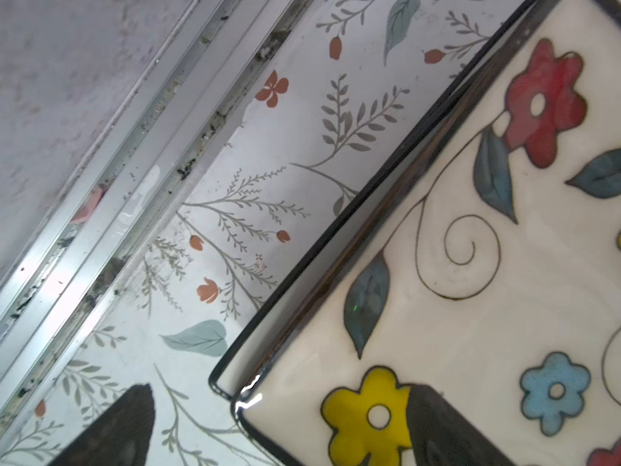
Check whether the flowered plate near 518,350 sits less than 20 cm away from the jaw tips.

Yes

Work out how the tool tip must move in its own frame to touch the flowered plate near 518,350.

11.0 cm right, 2.2 cm down, 3.9 cm forward

